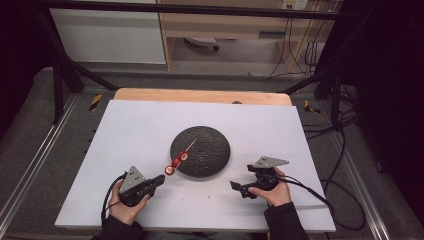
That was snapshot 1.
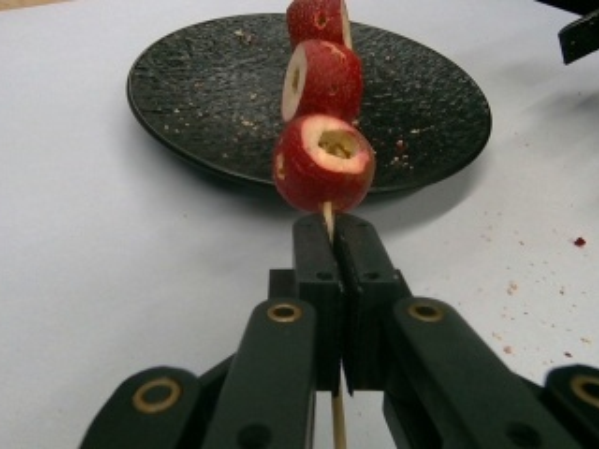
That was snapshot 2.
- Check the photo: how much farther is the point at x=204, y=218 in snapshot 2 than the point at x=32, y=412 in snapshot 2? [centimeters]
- Roughly 6.4 centimeters.
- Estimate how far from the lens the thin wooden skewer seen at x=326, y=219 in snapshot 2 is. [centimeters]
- Roughly 10.0 centimeters.
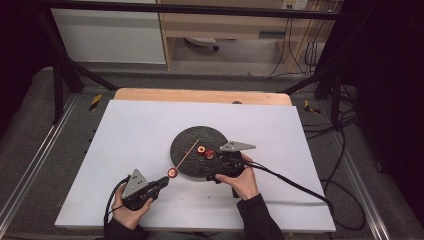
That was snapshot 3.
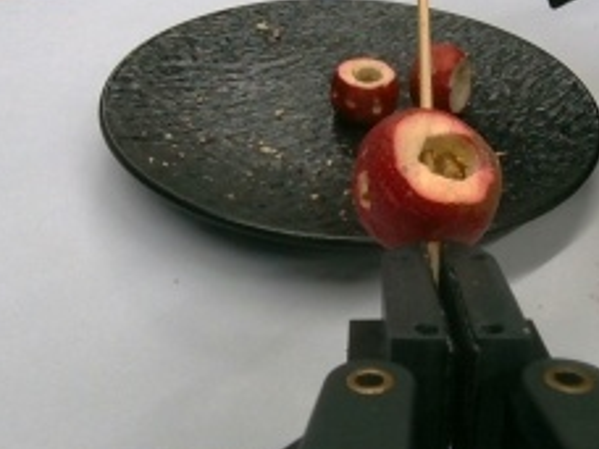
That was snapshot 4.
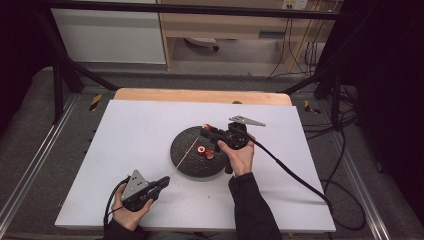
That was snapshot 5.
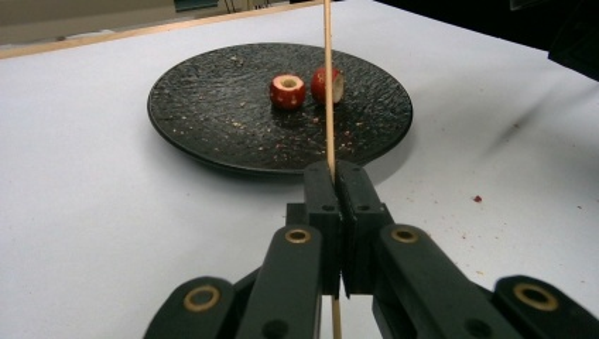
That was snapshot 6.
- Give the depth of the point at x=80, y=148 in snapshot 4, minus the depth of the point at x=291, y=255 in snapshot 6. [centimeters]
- 19.2 centimeters.
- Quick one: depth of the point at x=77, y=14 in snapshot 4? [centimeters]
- Roughly 36.9 centimeters.
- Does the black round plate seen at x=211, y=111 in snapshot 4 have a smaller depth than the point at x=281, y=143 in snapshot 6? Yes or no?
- No.
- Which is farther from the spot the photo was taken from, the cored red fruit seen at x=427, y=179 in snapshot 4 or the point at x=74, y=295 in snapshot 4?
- The point at x=74, y=295 in snapshot 4.
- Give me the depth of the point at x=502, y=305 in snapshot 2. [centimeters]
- Roughly 16.8 centimeters.
